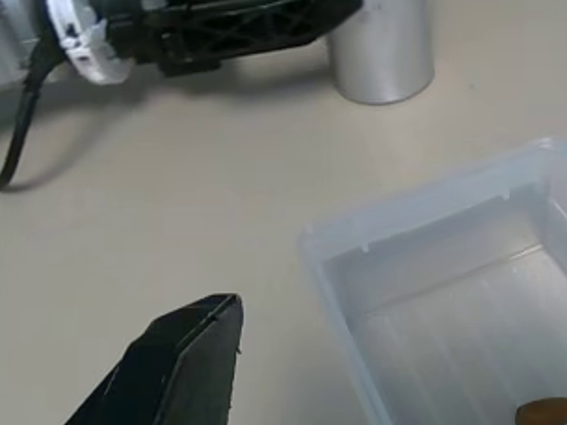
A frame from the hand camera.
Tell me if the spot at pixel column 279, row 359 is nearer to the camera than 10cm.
No.
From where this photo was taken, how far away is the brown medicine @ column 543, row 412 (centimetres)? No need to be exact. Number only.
23
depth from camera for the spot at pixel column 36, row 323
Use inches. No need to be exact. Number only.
13
